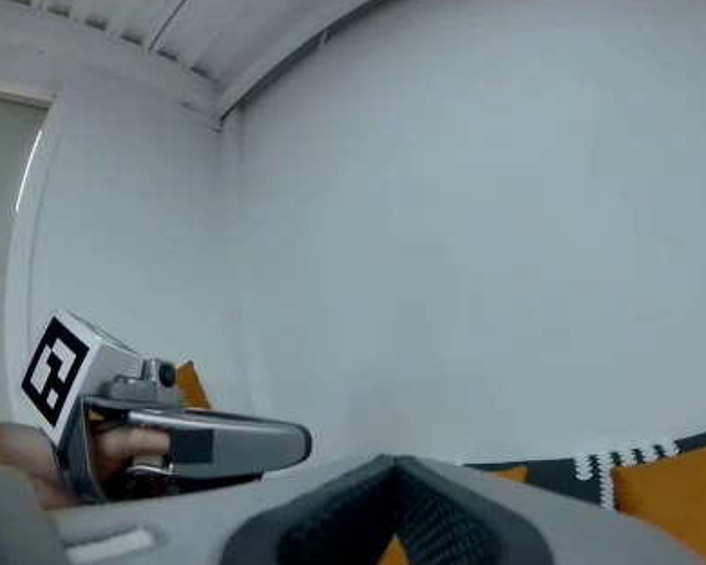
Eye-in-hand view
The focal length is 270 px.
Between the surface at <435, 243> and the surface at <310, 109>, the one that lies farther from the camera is the surface at <310, 109>.
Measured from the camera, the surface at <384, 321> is 38.2 inches away.
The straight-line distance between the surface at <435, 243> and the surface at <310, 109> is 41.1 inches.
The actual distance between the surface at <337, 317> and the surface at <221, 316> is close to 27.3 inches.
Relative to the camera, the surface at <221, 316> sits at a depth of 54.6 inches.
